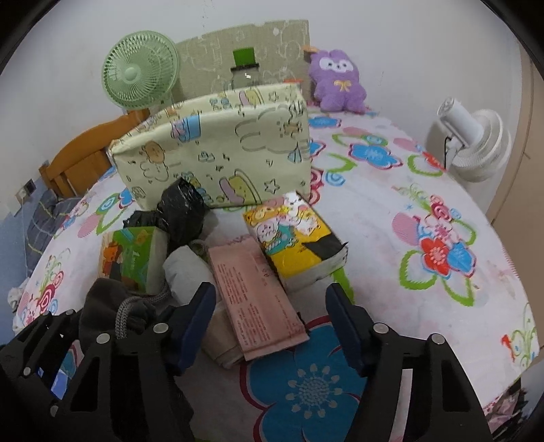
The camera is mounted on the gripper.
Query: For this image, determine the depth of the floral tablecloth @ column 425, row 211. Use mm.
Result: Approximately 174mm.
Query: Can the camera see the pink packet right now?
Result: Yes.
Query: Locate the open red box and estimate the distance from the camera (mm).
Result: I can't answer that: there isn't an open red box in the photo.
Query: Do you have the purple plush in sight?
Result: Yes.
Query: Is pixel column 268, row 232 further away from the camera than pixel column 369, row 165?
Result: No.
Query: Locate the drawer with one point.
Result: I don't see any drawer in this image.
